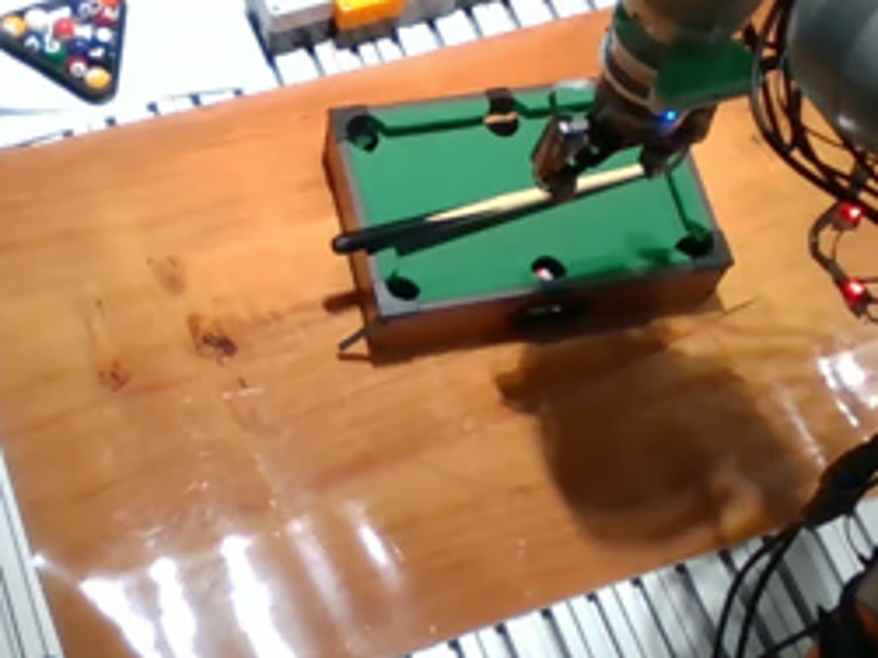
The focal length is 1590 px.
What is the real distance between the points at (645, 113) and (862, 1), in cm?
34.7
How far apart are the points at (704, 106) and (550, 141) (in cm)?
12.8
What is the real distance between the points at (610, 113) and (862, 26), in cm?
37.6
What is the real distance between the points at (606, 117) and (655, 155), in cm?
12.9
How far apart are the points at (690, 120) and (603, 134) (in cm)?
10.6
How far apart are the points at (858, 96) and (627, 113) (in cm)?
35.5
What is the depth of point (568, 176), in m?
1.283
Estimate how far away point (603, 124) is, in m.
1.235
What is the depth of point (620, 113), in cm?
120.8
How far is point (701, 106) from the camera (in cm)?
127.0
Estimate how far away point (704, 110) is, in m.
1.265
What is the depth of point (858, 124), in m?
0.869
